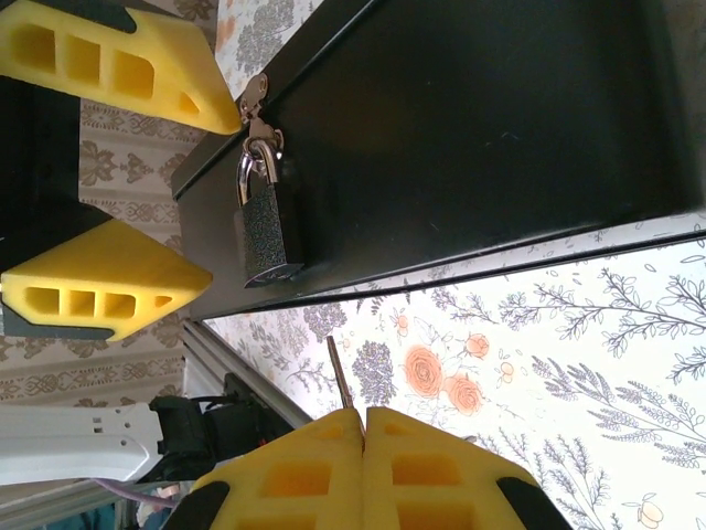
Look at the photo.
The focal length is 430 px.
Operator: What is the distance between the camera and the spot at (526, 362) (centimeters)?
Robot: 27.0 centimeters.
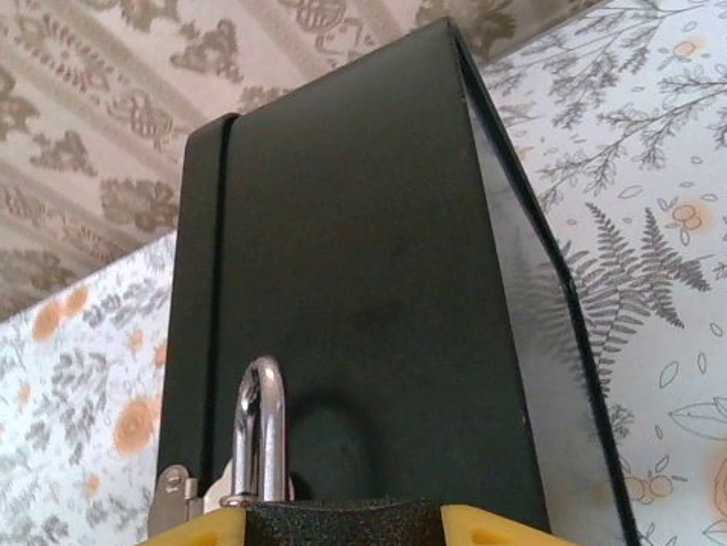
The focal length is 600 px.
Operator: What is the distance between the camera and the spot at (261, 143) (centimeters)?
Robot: 16.1 centimeters.
